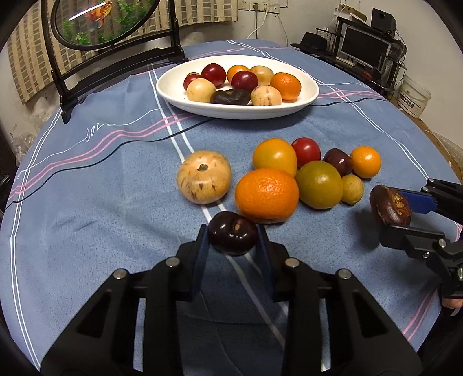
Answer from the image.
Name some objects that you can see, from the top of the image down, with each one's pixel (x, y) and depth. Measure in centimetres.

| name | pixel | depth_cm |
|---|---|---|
| yellow-orange round fruit | [235, 68] | 23.6 |
| red cherry tomato | [213, 72] | 23.4 |
| red cherry tomato | [191, 77] | 22.6 |
| red cherry tomato | [247, 81] | 21.1 |
| white oval plate | [169, 86] | 24.3 |
| yellow-orange round fruit | [289, 86] | 20.9 |
| beige speckled round fruit | [201, 90] | 19.9 |
| beige speckled round fruit | [264, 95] | 19.3 |
| red cherry tomato | [307, 150] | 14.8 |
| yellow-orange round fruit | [277, 153] | 13.6 |
| yellow-orange round fruit | [366, 161] | 14.0 |
| green round fruit | [320, 184] | 11.8 |
| small yellow fruit | [353, 188] | 12.7 |
| yellow-orange round fruit | [263, 195] | 10.7 |

